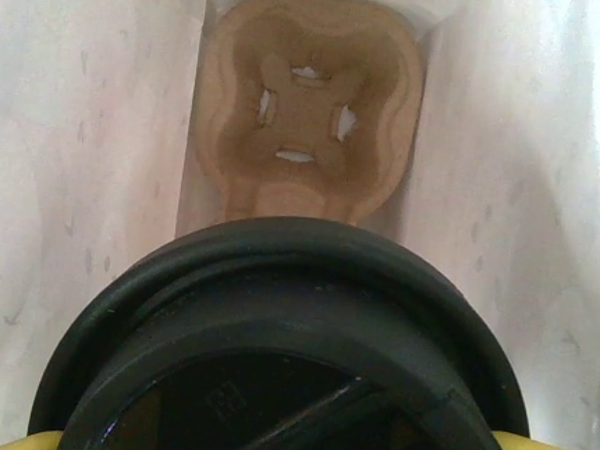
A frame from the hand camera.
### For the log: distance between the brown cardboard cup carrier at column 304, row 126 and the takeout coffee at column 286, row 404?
233 millimeters

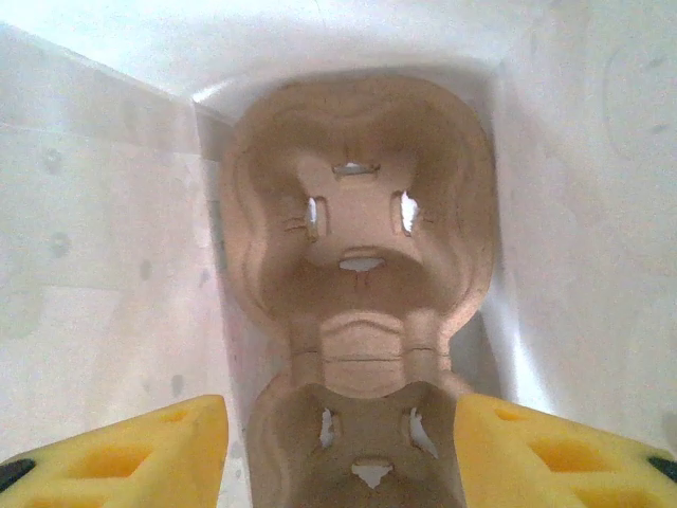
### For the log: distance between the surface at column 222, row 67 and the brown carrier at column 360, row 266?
104 millimeters

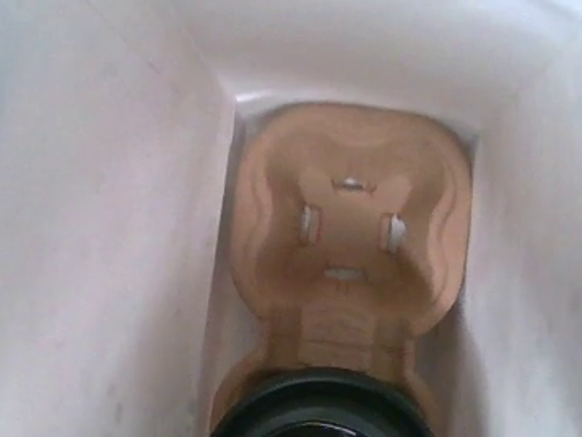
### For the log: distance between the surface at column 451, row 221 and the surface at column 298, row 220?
66 millimeters

